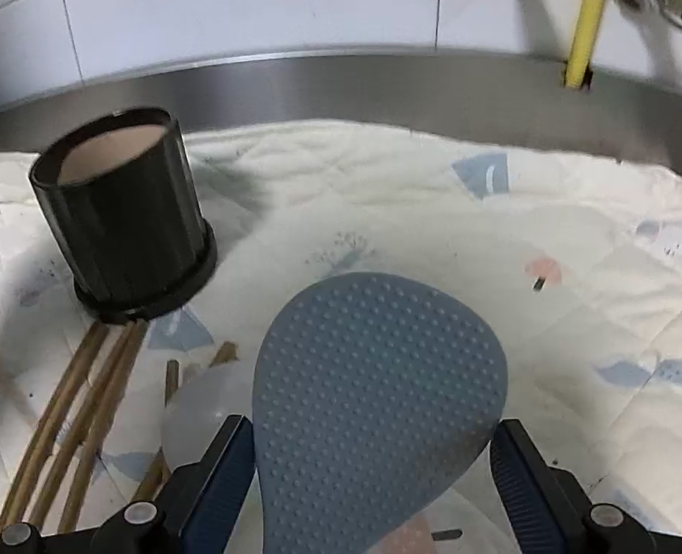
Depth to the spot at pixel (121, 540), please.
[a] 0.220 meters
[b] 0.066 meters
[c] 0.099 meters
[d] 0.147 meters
b
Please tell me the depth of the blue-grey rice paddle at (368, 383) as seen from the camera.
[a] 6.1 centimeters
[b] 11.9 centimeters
b
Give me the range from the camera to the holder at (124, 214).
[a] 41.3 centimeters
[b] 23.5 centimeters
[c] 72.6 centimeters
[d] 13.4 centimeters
b
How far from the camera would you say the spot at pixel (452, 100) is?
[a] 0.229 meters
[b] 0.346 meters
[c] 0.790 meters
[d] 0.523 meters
b
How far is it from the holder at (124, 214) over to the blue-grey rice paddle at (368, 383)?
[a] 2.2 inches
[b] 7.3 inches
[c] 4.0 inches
b
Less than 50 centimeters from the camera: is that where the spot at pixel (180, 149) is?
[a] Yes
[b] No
a
